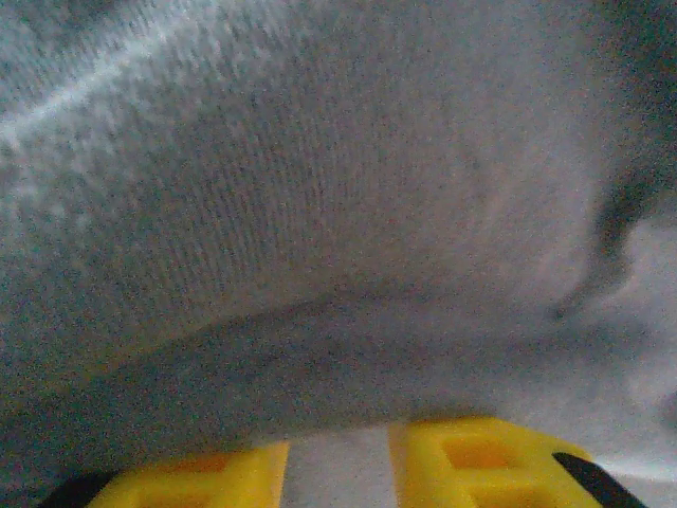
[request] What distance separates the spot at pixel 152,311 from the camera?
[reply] ~63 millimetres.
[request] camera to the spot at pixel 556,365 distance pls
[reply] ~90 millimetres.
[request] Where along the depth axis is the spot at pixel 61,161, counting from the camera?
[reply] ~54 millimetres.
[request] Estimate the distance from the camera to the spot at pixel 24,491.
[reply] ~63 millimetres.
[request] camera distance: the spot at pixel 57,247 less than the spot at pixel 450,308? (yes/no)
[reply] Yes.
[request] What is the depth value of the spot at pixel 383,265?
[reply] ~76 millimetres.
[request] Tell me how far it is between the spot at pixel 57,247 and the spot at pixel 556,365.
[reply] ~97 millimetres.
